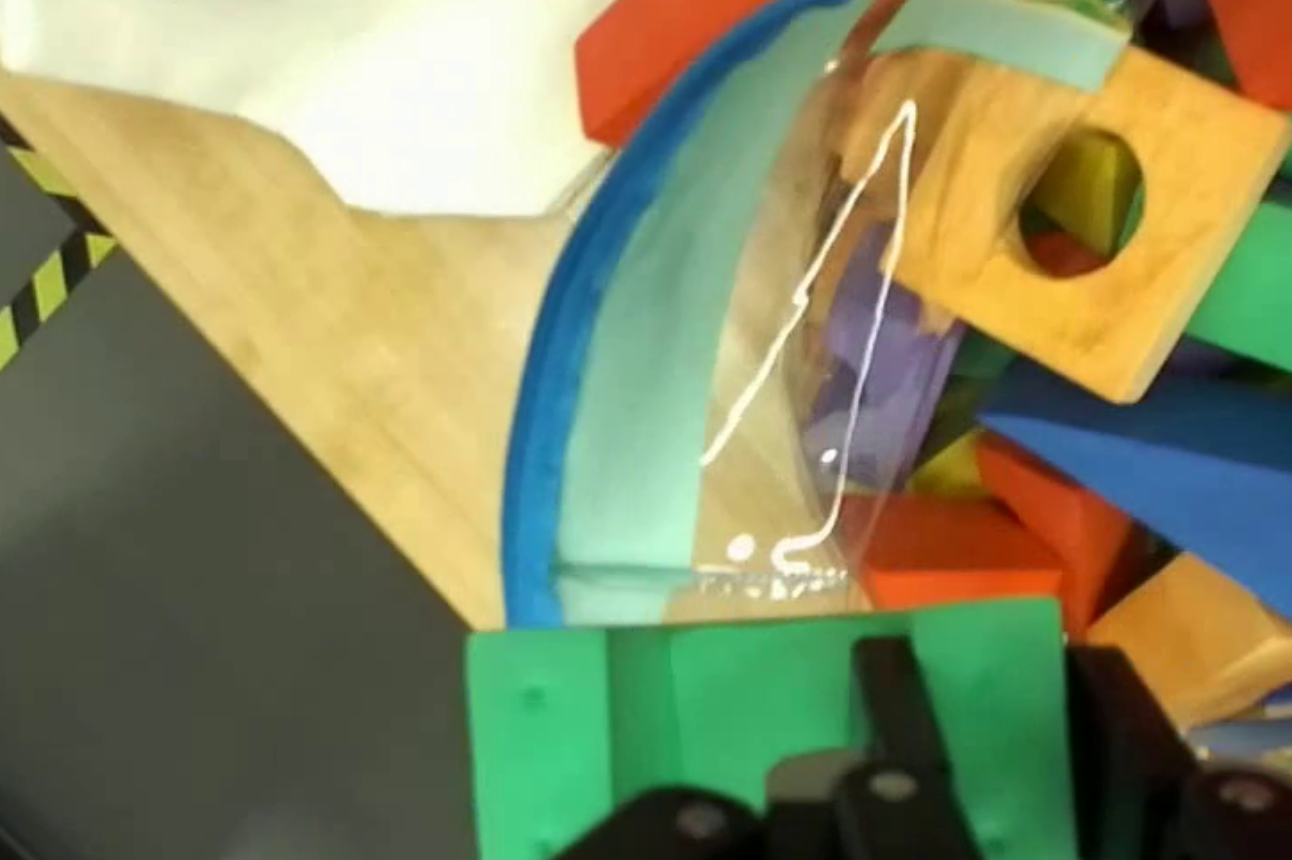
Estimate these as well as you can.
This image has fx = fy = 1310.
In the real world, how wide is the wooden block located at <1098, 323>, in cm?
approx. 7.6 cm
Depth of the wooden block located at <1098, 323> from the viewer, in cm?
approx. 32.3 cm
